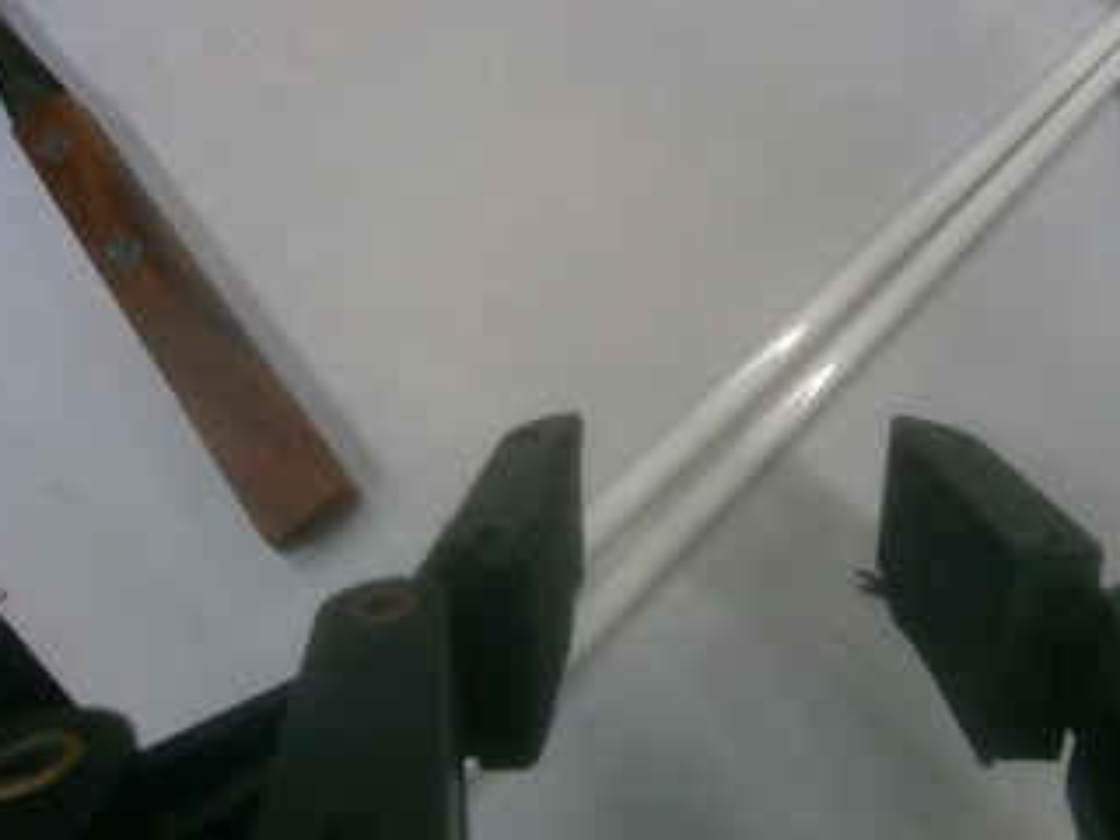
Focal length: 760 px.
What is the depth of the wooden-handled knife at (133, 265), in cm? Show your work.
Actual span: about 1.3 cm
Endpoints: (109, 282), (176, 237)
Span in the image = sqrt((176 - 109)^2 + (282 - 237)^2) = 81 px
Distance = focal length * actual span / span in the image = 760 * 1.3 / 81 = 12.2 cm
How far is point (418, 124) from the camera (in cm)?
14.6
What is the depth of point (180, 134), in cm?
14.9
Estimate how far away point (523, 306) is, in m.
0.139
